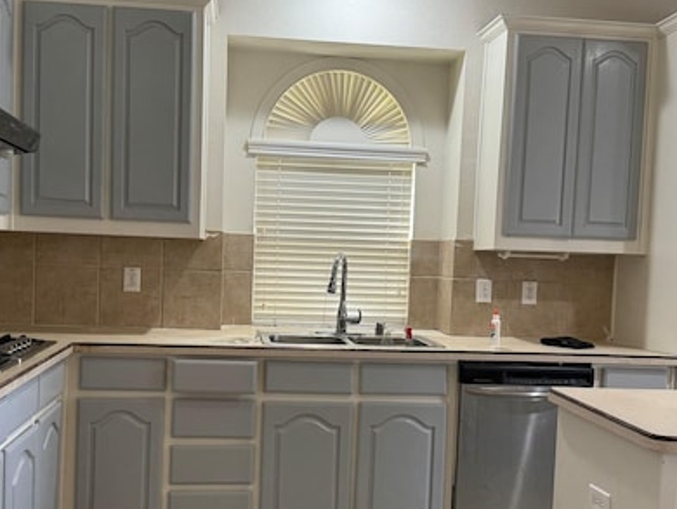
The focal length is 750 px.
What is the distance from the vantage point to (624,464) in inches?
79.6

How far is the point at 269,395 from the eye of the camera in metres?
3.23

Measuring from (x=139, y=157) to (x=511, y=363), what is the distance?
1.90 metres

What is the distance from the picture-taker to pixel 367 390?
10.8 feet

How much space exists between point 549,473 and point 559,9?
2.33 meters

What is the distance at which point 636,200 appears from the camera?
372 cm

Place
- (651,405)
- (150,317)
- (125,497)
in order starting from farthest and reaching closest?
(150,317) > (125,497) > (651,405)

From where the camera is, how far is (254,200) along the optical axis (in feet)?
13.0

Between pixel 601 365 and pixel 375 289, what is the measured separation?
1231mm

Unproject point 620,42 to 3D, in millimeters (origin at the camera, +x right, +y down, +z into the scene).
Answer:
(1334, -999, 3692)

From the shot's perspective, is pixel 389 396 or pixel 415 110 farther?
pixel 415 110

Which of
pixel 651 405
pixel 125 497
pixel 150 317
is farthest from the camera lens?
pixel 150 317

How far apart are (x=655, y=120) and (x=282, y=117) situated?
1.85m

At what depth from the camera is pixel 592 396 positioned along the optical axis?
2.27 m

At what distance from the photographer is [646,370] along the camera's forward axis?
3.45m

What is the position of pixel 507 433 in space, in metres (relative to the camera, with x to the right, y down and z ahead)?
(0.75, 0.80, 3.35)

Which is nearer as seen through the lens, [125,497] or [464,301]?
[125,497]

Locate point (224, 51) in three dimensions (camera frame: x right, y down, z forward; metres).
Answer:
(-0.56, -0.99, 3.71)

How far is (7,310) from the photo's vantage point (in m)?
3.57

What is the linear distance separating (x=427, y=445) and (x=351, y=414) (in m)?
0.37

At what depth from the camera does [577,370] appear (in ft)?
11.2

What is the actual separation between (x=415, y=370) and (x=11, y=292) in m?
1.98

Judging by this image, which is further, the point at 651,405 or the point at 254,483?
the point at 254,483
